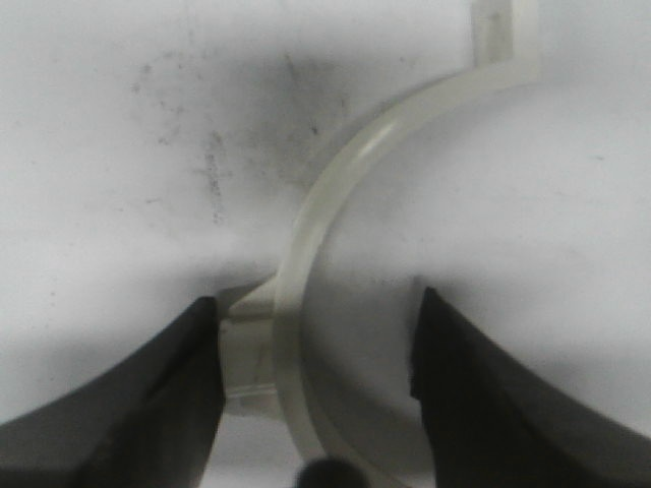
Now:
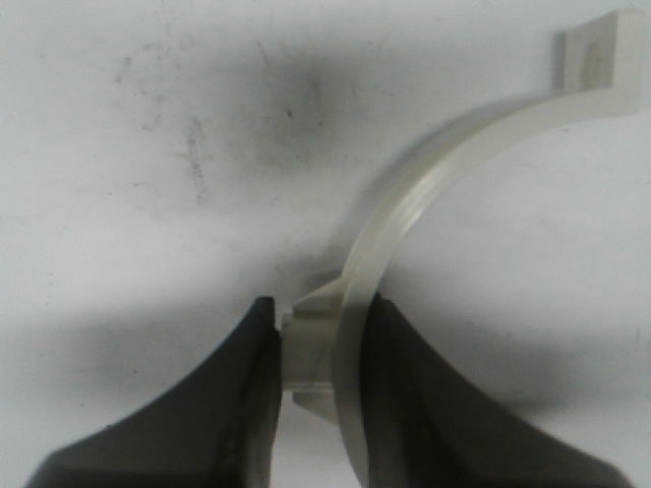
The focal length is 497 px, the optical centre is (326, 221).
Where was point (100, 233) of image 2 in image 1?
[108, 251]
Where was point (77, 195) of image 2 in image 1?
[86, 210]
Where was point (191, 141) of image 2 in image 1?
[210, 157]
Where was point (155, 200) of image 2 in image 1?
[168, 218]
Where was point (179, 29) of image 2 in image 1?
[203, 38]
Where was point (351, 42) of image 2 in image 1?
[385, 57]
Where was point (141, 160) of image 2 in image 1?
[156, 174]
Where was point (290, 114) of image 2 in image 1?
[317, 131]
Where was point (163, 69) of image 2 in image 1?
[183, 79]
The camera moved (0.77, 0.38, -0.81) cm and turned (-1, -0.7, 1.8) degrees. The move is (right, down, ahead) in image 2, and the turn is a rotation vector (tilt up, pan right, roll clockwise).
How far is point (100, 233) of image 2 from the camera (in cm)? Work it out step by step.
In image 1: (108, 251)
Lens distortion: small
With the camera's turn undone = (108, 251) rotated by (1, 0.7, -1.8) degrees = (116, 249)
Parallax in x = 116 − 100 = 16 px
Pixels from centre = 116 − 326 = -210 px
Depth = (focal length × move right − pixels from centre × move ahead) ÷ parallax = (497 × 0.77 − (-210) × (-0.81)) ÷ 16 = (382.69 − 170.1) ÷ 16 = 212.59 ÷ 16 = 13.3 cm
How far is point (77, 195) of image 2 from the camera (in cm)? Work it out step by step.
In image 1: (86, 210)
Lens distortion: small
With the camera's turn undone = (86, 210) rotated by (1, 0.7, -1.8) degrees = (93, 209)
Parallax in x = 93 − 77 = 16 px
Pixels from centre = 93 − 326 = -233 px
Depth = (focal length × move right − pixels from centre × move ahead) ÷ parallax = (497 × 0.77 − (-233) × (-0.81)) ÷ 16 = (382.69 − 188.73) ÷ 16 = 193.96 ÷ 16 = 12.1 cm
